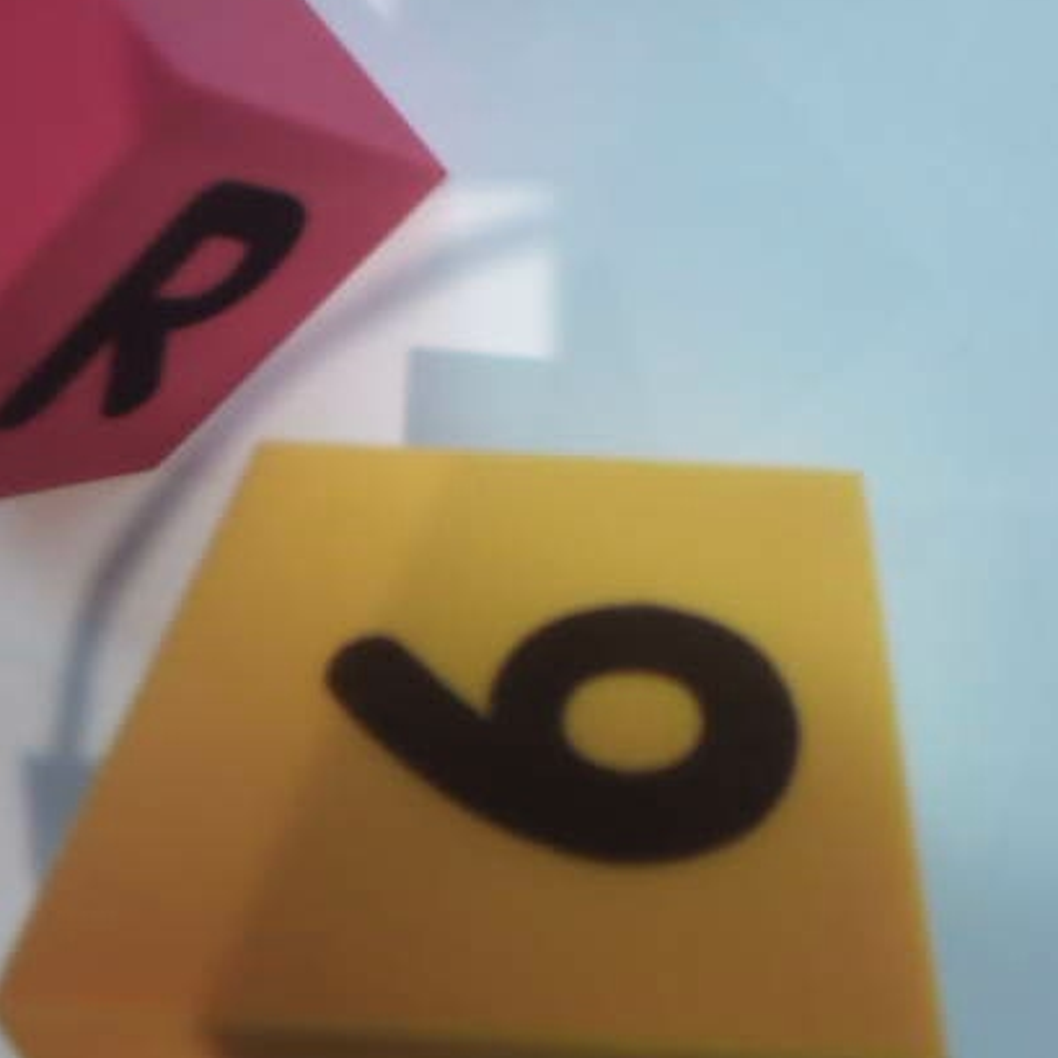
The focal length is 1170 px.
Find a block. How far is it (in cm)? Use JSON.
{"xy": [492, 836], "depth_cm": 6.6}
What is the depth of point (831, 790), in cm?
7.0
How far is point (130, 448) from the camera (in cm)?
12.5
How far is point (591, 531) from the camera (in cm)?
8.6
